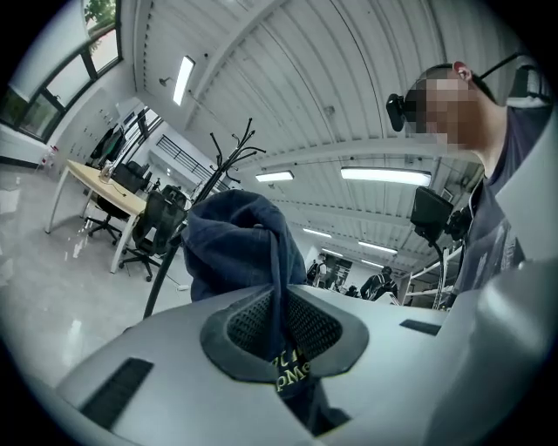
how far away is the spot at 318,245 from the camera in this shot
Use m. Around 5.613 meters.
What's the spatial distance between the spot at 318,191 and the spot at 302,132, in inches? My estimate is 64.8 inches.
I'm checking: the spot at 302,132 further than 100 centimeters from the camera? yes
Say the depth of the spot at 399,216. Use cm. Estimated at 248.0 centimeters.
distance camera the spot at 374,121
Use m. Looks like 1.224 meters.
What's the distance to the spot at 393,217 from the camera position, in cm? Its depth is about 258.1 centimeters.
